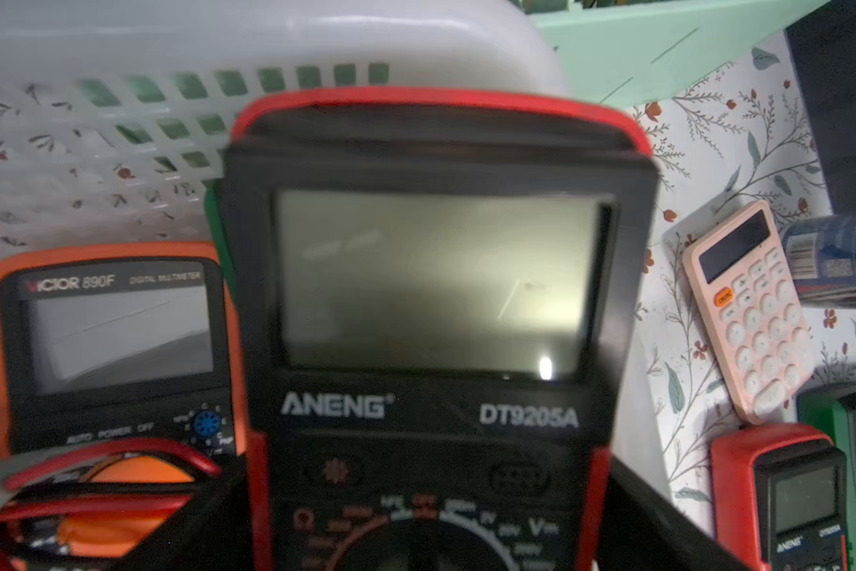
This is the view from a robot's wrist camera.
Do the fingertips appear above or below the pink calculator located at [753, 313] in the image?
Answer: below
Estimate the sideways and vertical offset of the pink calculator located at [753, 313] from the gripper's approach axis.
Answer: right: 0.242 m, down: 0.037 m
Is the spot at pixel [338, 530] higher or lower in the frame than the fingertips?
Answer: lower
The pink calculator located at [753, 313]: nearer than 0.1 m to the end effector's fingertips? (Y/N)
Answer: N
